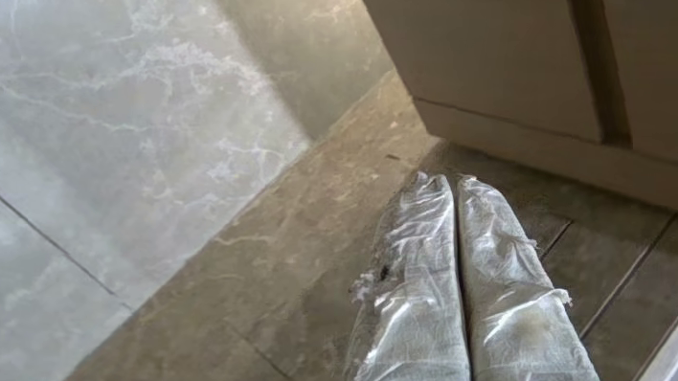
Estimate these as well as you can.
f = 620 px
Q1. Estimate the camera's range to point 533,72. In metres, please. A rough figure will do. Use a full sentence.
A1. Measured from the camera, point 533,72 is 0.54m away.

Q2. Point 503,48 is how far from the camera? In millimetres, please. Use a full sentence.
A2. Looking through the camera, point 503,48 is about 554mm away.

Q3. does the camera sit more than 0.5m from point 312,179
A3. yes

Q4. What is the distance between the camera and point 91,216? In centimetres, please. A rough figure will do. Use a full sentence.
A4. Point 91,216 appears at a camera distance of 79cm.

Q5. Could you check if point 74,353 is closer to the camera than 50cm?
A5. no

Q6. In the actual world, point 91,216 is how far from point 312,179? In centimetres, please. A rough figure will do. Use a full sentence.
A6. The Euclidean distance from point 91,216 to point 312,179 measures 28cm.

